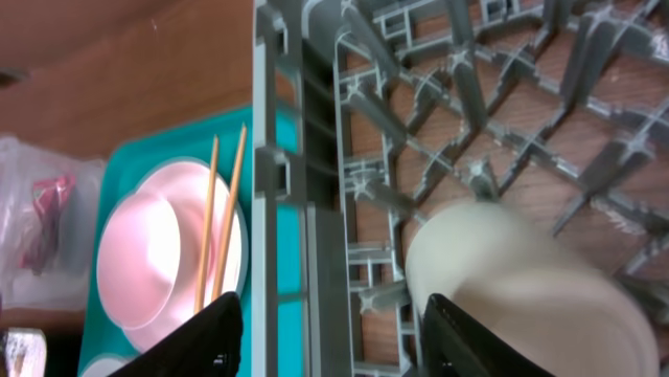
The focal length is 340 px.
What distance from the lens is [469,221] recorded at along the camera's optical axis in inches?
5.81

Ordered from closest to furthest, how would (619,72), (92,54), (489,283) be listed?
(489,283) → (619,72) → (92,54)

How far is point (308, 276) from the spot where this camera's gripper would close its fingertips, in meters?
0.112

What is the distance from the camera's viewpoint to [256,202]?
182 mm

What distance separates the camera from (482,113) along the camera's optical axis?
201 millimetres

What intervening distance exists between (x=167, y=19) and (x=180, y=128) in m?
0.192

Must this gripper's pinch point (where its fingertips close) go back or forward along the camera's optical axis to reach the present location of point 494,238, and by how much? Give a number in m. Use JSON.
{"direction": "forward", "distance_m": 0.030}

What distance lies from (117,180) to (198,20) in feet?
0.730

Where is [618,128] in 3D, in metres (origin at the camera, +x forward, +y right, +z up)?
(0.183, 0.156, 0.032)

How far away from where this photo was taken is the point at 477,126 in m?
0.216

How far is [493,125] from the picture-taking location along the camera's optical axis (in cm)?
21.2

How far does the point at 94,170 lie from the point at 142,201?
15.4 centimetres

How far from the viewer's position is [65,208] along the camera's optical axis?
0.420 metres

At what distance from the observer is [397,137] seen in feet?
0.771

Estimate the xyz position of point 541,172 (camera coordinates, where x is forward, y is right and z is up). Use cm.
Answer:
(20.7, 12.9, 0.9)

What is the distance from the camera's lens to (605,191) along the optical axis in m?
0.174

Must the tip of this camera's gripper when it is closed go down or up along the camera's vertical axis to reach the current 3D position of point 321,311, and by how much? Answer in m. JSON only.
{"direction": "down", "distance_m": 0.040}

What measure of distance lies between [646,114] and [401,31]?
6.20 inches

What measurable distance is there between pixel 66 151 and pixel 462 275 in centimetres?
61.6

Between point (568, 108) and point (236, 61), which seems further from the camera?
point (236, 61)

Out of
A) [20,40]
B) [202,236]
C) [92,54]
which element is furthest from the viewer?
[20,40]

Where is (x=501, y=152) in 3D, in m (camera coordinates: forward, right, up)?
(0.221, 0.111, 0.023)

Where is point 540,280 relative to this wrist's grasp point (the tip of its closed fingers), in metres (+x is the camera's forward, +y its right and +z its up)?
(0.002, 0.061, 0.008)

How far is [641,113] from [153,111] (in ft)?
1.512

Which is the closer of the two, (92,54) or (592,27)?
(592,27)

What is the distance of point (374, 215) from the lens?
9.98 inches

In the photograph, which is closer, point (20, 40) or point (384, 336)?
point (384, 336)
